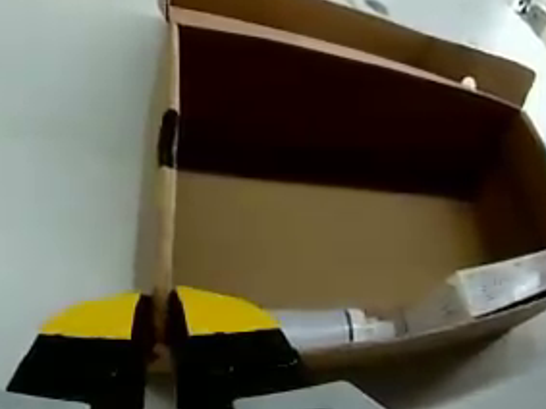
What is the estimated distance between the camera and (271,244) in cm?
24.4

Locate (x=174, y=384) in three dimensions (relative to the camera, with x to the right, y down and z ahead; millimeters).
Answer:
(-41, 90, 182)

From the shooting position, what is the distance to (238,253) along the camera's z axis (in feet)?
0.762

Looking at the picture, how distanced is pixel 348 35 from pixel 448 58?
113 mm

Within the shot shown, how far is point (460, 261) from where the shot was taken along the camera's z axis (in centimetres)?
29.8

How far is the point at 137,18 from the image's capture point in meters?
0.322

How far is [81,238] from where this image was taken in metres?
0.204

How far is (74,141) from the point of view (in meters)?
0.232

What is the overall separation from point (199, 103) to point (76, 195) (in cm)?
9.0

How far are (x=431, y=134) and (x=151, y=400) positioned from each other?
25.3 centimetres

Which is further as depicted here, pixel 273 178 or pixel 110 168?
pixel 273 178

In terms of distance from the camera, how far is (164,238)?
0.408 feet

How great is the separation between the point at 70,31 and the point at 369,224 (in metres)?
0.280

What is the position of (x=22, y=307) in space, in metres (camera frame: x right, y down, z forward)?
(-0.119, 0.058, 0.172)

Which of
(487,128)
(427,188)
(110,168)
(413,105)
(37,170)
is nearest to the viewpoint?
(37,170)

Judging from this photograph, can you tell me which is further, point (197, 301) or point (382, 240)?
point (382, 240)

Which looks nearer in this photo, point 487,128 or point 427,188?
point 487,128

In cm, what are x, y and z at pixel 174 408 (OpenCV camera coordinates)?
(-4.0, 10.2, 18.0)

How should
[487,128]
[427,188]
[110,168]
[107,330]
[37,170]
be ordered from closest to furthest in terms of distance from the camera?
[107,330]
[37,170]
[110,168]
[487,128]
[427,188]

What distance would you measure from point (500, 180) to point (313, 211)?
184 millimetres

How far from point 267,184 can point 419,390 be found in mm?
175

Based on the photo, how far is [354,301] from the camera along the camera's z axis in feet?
0.802

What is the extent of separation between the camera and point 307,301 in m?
0.232
